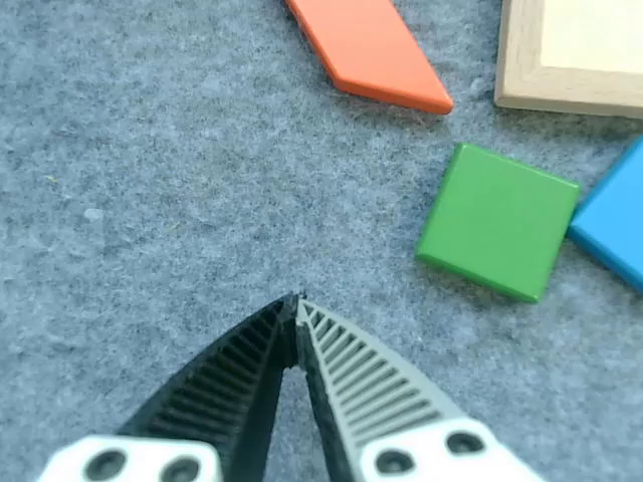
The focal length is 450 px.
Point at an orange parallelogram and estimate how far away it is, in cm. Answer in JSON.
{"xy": [372, 55], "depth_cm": 13.1}
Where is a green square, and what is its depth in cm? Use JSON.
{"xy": [498, 220], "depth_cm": 12.4}
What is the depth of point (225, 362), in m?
0.100
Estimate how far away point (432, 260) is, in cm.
12.5
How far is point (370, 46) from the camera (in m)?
0.131
